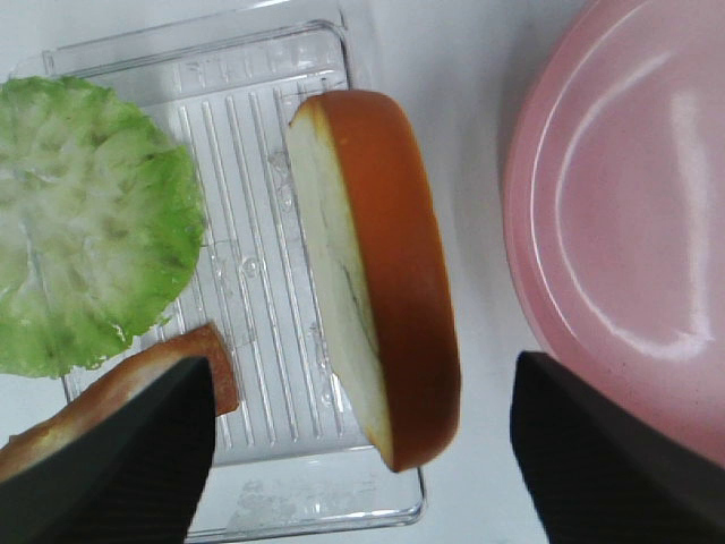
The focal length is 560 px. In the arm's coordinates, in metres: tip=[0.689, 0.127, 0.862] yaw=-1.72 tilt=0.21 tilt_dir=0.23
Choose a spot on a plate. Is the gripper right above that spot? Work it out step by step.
Plate: at (615, 187)
Going straight down, the gripper lands at: (361, 381)
Offset right in the image ~ 0.098 m
Offset up in the image ~ 0.039 m
Image right, in the arm's axes = (cos(yaw), sin(yaw)) = (cos(-1.72), sin(-1.72)) = (-0.149, -0.989)
Image up, in the arm's axes = (-sin(yaw), cos(yaw)) = (0.989, -0.149)
Move = offset right * image right + offset up * image up = 0.098 * (-0.149, -0.989) + 0.039 * (0.989, -0.149) = (0.024, -0.103) m
Goal = tip + move = (0.689, 0.127) + (0.024, -0.103) = (0.713, 0.024) m
Distance to move = sqrt(0.024**2 + (-0.103)**2) = 0.106 m
Lined up (within 0.02 m)? 0.106 >= 0.02, so no
